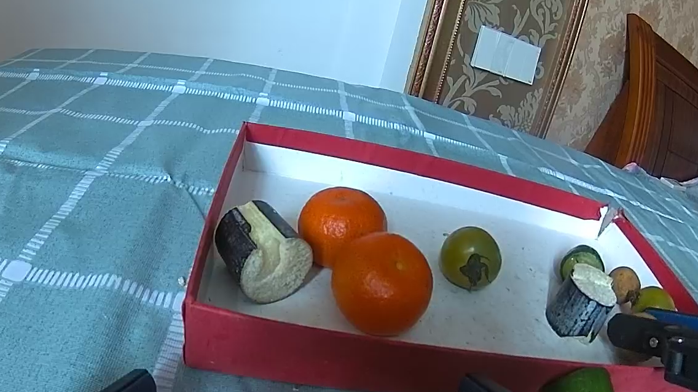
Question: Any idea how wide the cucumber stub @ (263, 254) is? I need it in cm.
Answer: I'd put it at 3.3 centimeters.

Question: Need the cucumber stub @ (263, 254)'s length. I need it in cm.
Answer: Maybe 4.7 centimeters.

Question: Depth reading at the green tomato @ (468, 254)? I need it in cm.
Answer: About 22.6 centimeters from the camera.

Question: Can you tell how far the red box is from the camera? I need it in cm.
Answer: Depth: 22.0 centimeters.

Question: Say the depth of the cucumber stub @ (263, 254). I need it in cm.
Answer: The depth is 18.9 centimeters.

